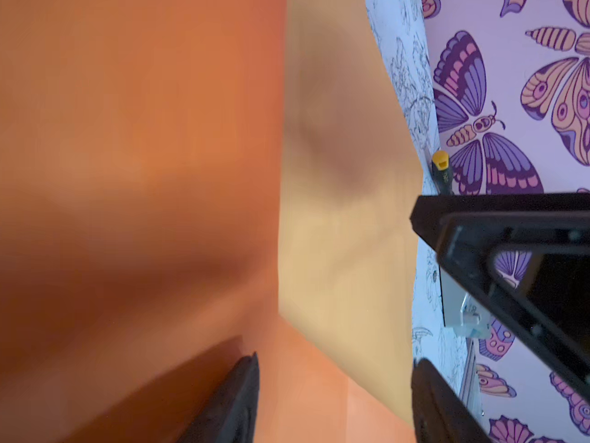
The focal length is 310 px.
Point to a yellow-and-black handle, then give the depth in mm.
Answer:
(441, 171), 420 mm

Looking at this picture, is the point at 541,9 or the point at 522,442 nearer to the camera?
the point at 541,9

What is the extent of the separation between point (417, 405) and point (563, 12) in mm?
641

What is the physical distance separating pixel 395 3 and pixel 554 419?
28.86 inches

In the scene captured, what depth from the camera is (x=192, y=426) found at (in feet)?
0.241

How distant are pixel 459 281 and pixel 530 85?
0.580 meters

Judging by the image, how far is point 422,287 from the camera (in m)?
0.356

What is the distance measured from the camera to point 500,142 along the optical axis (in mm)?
514

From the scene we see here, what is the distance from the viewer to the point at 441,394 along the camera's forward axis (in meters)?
0.073

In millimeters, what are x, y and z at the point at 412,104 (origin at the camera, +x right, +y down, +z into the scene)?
(159, -149, 390)

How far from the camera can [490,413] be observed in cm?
61.4

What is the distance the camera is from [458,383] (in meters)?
0.472

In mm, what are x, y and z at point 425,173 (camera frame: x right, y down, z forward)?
(187, -64, 414)

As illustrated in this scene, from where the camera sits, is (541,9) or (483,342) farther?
(483,342)

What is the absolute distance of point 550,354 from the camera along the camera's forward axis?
7.6 cm

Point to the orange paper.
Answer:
[104, 124]

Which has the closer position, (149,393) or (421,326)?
(149,393)

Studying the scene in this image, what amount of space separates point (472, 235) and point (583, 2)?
61.7 centimetres

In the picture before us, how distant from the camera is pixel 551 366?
7.7 centimetres
